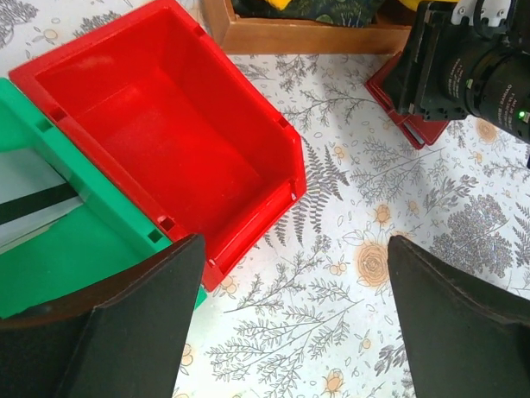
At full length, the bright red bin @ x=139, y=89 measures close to 182 millimetres.
